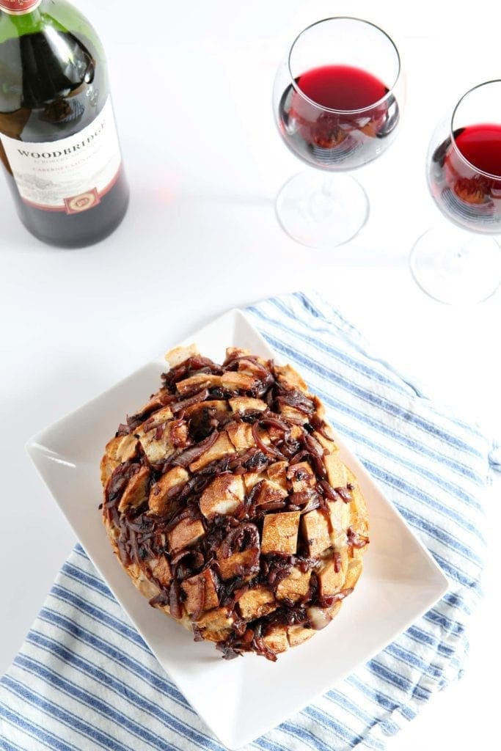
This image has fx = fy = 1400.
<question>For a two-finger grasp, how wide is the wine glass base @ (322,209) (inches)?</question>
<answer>For the wine glass base @ (322,209), the width is 2.8 in.</answer>
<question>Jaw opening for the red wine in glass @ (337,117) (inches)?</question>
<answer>The width across the red wine in glass @ (337,117) works out to 3.2 in.</answer>
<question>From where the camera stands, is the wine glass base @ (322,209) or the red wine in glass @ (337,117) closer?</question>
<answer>From the camera's viewpoint, the closer of the wine glass base @ (322,209) and the red wine in glass @ (337,117) is the red wine in glass.</answer>
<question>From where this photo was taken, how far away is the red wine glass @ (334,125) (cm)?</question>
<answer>Relative to the camera, the red wine glass @ (334,125) sits at a depth of 93.7 cm.</answer>
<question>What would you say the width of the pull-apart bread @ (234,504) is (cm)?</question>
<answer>The width across the pull-apart bread @ (234,504) works out to 19.2 cm.</answer>
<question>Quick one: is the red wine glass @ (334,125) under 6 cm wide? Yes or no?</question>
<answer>No</answer>
